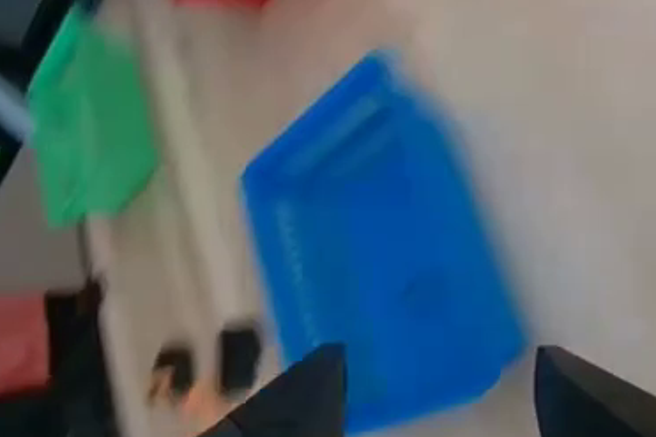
To set a sponge in the opposite half of the image from the green basket at <94, 92>, should the robot put it in the right or left half?
Right.
If this image were displayed normally, would the green basket at <94, 92> show up on the left or right half?
Left.
